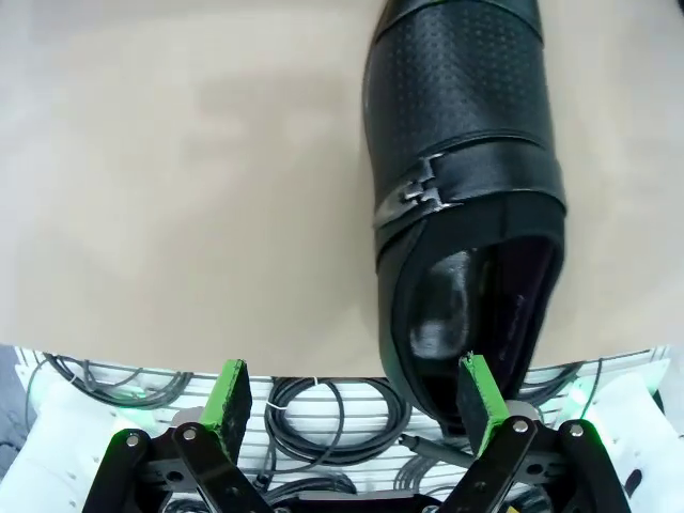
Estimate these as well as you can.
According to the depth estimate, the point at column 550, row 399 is 486 millimeters from the camera.
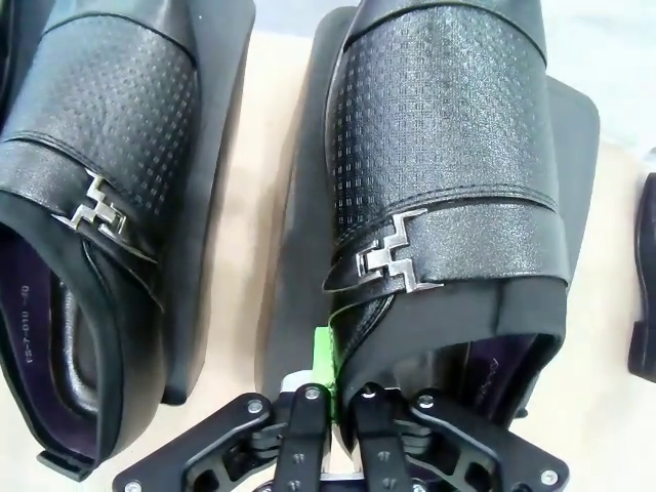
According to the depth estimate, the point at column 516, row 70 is 101 millimeters from the camera.
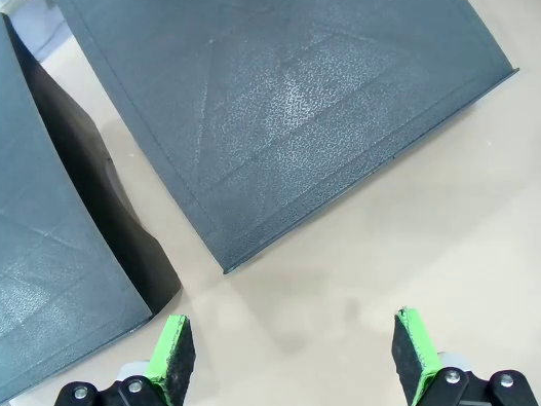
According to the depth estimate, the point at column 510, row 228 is 225 millimeters from the camera.
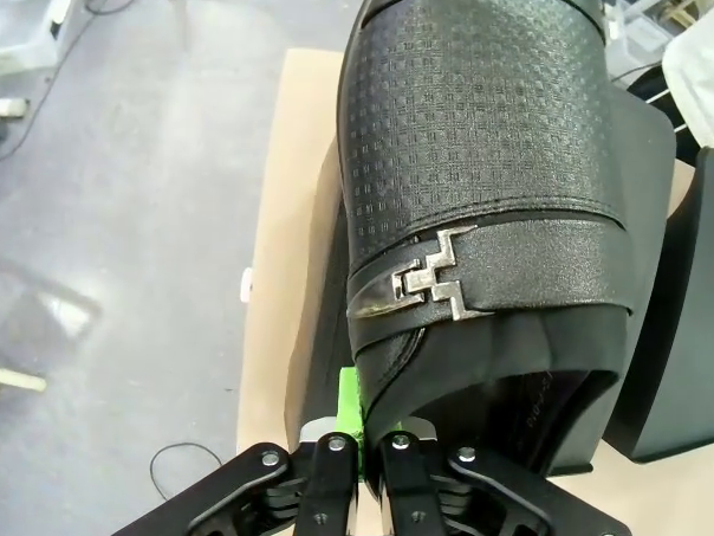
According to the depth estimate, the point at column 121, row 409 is 1027 millimeters from the camera.
